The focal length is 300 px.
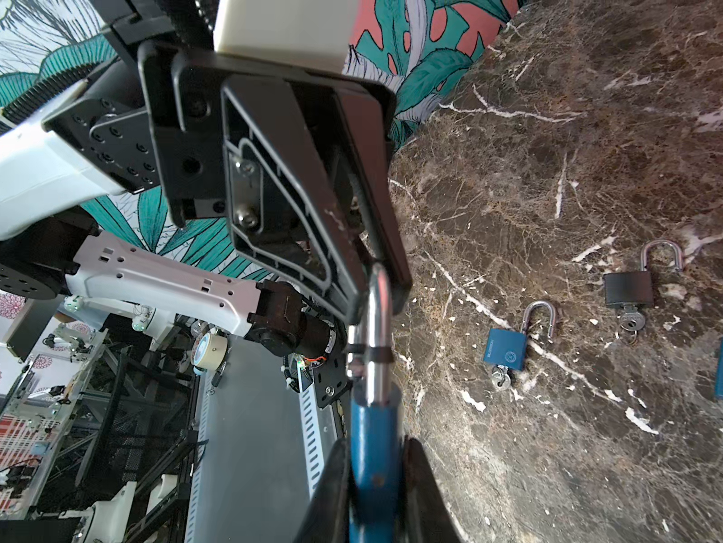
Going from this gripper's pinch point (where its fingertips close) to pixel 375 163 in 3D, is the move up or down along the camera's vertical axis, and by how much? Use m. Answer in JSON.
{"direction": "up", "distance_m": 0.088}

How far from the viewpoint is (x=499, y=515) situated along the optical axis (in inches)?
10.09

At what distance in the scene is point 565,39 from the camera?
432 mm

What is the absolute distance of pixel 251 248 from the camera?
0.129 meters

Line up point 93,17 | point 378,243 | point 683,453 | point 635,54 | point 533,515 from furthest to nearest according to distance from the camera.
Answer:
point 93,17
point 635,54
point 533,515
point 683,453
point 378,243

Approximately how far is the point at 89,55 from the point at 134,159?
1.533 ft

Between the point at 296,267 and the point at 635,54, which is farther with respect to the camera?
the point at 635,54

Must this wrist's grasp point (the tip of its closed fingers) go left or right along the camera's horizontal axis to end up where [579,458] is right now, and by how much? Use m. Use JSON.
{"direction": "right", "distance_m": 0.175}

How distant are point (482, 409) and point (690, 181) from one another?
0.269m

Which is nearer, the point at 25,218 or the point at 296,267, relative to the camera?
the point at 296,267

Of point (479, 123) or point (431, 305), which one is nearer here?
point (431, 305)

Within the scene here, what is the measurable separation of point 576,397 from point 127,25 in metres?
0.380

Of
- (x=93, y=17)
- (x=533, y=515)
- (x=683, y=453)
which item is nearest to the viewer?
(x=683, y=453)

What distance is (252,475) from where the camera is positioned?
0.522 meters

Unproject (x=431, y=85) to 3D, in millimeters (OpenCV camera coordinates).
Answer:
(145, -354, 628)

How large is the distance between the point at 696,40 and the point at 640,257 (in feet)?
0.775

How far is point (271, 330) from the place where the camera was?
0.419 m

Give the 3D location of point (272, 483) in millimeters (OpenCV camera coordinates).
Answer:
(-141, 315, 479)

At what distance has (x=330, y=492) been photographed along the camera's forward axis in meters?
0.068

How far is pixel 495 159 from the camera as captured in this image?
43.4cm

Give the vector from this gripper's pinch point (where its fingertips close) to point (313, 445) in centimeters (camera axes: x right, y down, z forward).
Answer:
(-7.3, 19.0, 35.7)

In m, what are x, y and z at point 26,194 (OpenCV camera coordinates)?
(-0.247, -0.053, 0.236)

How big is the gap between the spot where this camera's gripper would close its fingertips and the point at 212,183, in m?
0.113

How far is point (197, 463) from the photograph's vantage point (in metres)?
0.672

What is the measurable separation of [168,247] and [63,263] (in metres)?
0.384

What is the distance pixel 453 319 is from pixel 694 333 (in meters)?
0.207

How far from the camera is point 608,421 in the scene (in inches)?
9.10
